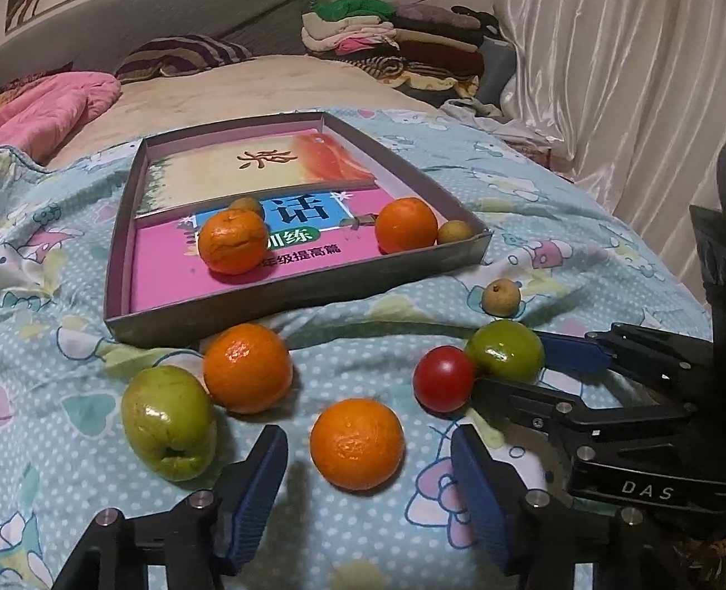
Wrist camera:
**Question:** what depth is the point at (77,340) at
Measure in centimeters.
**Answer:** about 12.2 centimeters

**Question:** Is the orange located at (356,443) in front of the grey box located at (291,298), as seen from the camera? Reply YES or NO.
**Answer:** YES

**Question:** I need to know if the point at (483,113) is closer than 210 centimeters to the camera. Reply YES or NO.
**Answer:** YES

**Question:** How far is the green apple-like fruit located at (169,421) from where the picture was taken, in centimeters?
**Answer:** about 10.0 centimeters

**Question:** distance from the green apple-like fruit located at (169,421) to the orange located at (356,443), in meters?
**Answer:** about 0.069 meters

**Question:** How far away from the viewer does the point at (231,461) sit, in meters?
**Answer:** about 0.121 meters

